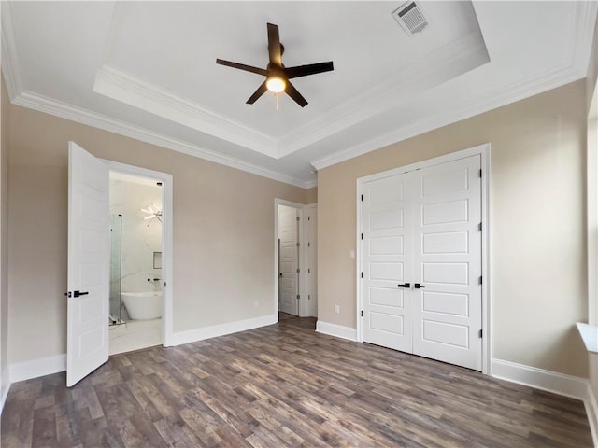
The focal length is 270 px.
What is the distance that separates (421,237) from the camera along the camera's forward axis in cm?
349

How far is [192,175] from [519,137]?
436 cm

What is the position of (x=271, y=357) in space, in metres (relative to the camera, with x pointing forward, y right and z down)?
(3.45, -0.36, 1.74)

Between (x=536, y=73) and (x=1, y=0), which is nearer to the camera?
(x=1, y=0)

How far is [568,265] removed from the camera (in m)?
2.48

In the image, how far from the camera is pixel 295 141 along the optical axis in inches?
171

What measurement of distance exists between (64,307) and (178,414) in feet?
6.55

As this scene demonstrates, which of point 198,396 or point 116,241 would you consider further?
point 116,241

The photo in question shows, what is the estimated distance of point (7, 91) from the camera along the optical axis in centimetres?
266

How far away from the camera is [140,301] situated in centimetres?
548

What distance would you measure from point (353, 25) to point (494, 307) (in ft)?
10.4

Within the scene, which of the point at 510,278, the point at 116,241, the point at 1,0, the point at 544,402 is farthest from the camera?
the point at 116,241

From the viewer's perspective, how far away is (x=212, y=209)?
4.55 meters

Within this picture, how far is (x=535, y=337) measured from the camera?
261 cm

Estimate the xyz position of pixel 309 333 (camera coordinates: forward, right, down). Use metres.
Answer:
(4.58, 0.18, 1.89)

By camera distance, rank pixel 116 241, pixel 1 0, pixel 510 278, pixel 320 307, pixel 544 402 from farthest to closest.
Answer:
pixel 116 241 > pixel 320 307 > pixel 510 278 > pixel 544 402 > pixel 1 0

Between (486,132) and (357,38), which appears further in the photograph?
(486,132)

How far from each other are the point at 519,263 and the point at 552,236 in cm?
38

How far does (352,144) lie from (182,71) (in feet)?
8.21

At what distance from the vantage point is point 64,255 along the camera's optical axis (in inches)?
121

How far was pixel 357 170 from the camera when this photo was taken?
4340 mm

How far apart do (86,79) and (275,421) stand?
3668 mm

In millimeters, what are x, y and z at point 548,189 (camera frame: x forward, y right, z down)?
(2607, 2451, -344)
